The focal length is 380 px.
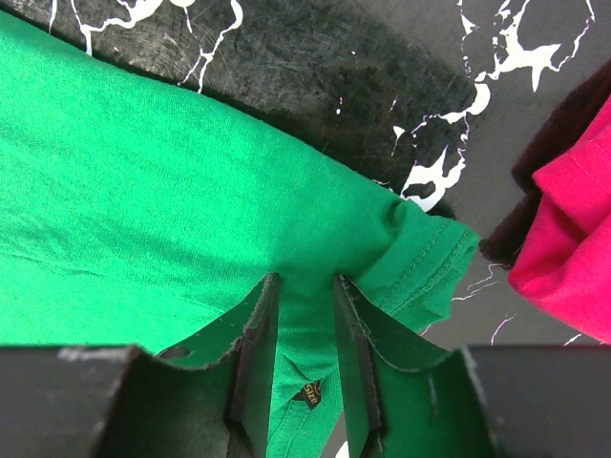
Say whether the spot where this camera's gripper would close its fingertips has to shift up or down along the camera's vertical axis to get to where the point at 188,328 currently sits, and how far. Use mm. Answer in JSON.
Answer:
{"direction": "down", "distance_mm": 22}

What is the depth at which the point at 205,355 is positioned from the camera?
0.072 metres

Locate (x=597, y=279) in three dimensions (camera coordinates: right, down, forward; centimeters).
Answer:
(9.1, 1.4, 11.6)

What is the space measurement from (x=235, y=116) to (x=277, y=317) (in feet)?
0.237

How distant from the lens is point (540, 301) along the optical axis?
0.414 feet

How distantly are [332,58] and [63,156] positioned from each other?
4.15 inches

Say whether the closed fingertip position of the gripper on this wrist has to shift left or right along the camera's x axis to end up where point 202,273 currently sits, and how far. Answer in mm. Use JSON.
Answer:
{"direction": "left", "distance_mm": 41}

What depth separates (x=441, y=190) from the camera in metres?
0.137

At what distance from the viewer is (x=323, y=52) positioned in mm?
124

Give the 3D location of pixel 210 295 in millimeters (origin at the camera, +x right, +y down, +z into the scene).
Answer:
(-40, 25, 152)

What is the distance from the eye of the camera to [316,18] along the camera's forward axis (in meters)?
0.121

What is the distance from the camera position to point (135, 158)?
13.8 centimetres

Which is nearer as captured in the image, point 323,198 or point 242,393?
point 242,393

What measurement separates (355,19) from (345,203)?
6.1cm

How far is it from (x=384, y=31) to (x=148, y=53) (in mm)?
80

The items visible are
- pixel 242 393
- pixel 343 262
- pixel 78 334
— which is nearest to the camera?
pixel 242 393

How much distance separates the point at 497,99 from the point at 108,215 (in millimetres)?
149

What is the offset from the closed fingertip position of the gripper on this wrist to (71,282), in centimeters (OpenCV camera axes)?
(-9.9, 0.2, 0.7)

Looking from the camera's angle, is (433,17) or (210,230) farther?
(210,230)

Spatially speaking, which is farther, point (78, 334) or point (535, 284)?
point (78, 334)

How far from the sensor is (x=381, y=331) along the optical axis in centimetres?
8.8

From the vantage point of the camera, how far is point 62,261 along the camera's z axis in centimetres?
15.1

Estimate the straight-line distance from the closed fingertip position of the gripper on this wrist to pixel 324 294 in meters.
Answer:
0.009

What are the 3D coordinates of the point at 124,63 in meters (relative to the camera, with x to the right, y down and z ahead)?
(-0.065, -0.060, 0.130)

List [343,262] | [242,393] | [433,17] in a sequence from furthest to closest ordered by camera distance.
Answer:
[343,262]
[433,17]
[242,393]

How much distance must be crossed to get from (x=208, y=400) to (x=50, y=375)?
0.86 inches

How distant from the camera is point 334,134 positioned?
0.133m
